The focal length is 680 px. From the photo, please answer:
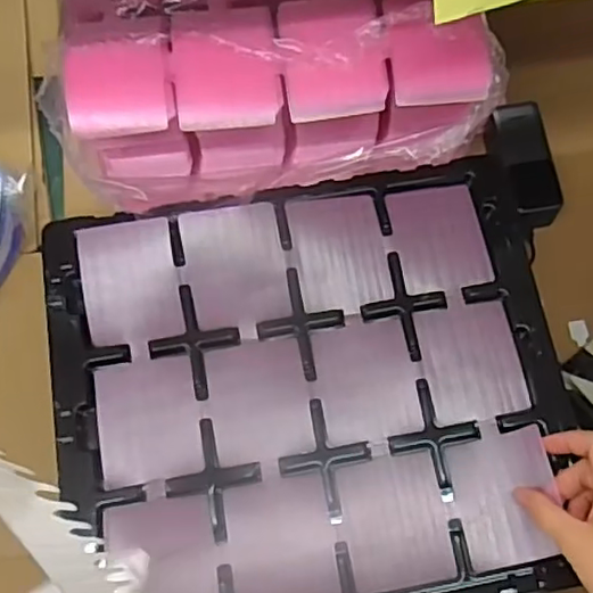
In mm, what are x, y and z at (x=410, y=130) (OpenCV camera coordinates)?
(100, -144, 601)

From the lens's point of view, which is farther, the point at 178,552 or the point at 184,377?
the point at 184,377

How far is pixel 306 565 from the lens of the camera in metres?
0.465

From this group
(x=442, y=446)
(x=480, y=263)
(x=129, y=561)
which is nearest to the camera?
(x=129, y=561)

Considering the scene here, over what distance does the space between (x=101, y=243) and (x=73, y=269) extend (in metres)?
0.037

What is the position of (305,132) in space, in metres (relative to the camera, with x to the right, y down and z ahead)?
(0.009, -0.139, 0.596)

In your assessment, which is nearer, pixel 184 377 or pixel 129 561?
pixel 129 561

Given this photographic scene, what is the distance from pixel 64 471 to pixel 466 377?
298 millimetres

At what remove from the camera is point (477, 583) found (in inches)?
17.72

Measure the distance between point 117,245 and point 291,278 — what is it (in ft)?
0.423

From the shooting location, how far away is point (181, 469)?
494 mm

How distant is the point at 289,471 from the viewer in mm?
490

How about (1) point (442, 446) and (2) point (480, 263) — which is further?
(2) point (480, 263)

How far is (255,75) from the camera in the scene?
0.523m

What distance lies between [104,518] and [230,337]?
0.154 metres

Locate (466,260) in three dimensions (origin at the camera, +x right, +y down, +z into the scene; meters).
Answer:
(0.135, -0.029, 0.537)

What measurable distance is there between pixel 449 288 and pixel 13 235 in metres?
0.481

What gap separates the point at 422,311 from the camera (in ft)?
1.715

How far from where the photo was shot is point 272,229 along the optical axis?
20.62 inches

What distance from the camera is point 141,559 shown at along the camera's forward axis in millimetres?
437

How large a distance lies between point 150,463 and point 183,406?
0.046 m

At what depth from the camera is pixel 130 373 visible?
0.517 meters

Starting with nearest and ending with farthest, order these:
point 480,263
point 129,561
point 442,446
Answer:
point 129,561, point 442,446, point 480,263
